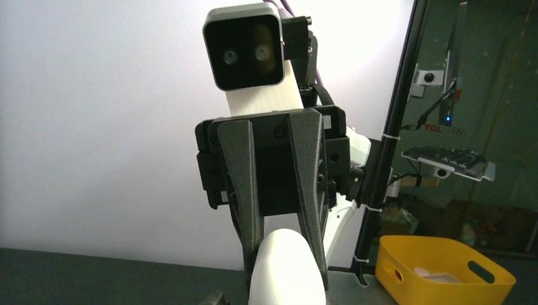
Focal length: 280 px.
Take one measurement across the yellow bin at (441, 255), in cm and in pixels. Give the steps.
Actual size ~ 32.9 cm
Edge pixels: (375, 270), (505, 270)
Size in pixels = 505 - 375 = 130 px
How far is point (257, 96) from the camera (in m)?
0.17
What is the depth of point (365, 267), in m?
0.82
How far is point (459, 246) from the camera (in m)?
0.84
